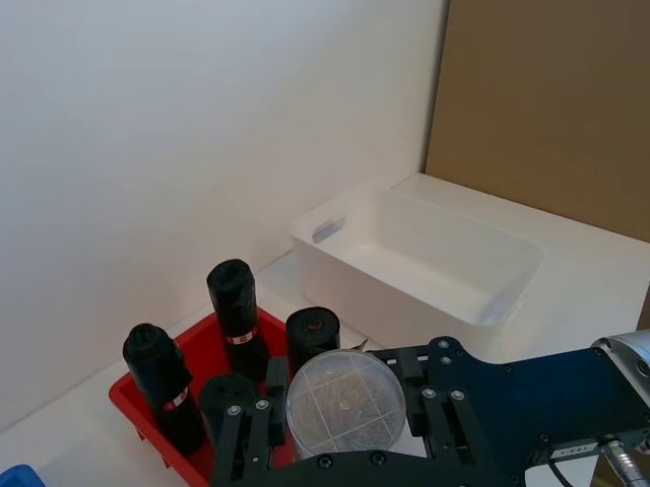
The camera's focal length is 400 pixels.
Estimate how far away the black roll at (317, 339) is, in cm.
32.9
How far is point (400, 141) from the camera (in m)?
0.867
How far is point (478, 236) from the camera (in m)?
0.567
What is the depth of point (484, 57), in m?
0.793
